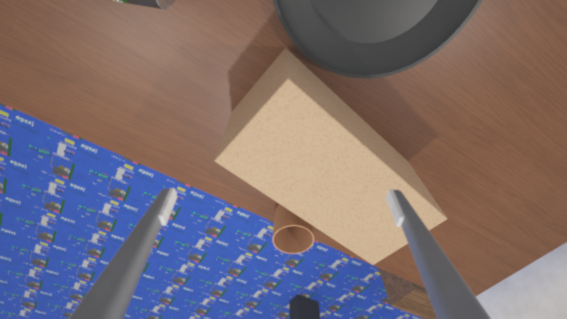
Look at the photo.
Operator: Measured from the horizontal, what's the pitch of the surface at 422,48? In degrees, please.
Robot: 26
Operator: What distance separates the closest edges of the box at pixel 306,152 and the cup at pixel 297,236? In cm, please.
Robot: 4.5
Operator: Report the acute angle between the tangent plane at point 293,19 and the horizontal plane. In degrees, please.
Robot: 25
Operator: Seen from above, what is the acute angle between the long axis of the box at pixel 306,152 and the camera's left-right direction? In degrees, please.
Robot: 41
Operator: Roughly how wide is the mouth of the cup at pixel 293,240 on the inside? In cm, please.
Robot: 5.3
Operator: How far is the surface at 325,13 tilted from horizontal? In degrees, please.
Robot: 0
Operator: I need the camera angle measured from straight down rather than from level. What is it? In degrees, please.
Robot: 33
